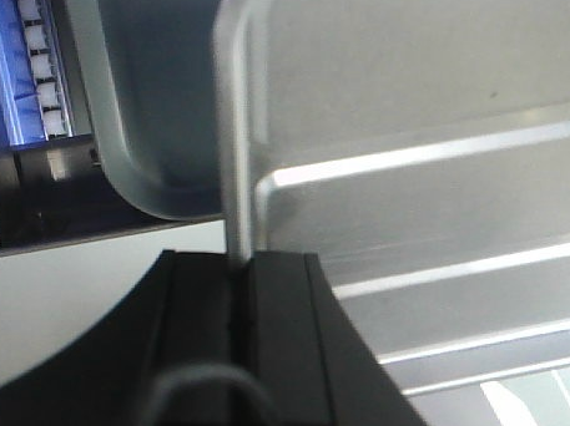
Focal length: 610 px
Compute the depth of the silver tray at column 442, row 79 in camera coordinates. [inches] It's about 4.9 inches away.
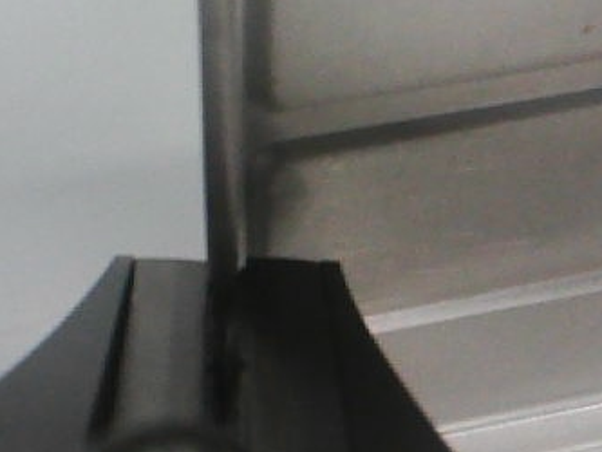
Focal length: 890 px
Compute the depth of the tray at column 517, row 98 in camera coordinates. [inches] It's about 6.6 inches away.
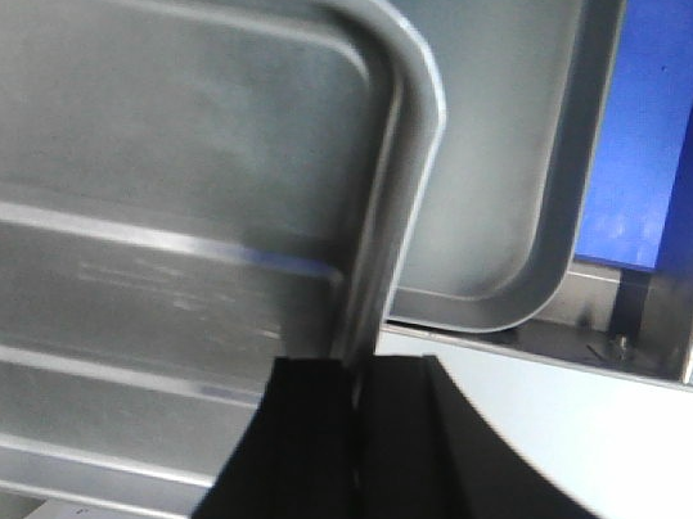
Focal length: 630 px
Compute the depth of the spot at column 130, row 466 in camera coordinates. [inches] It's about 6.3 inches away.
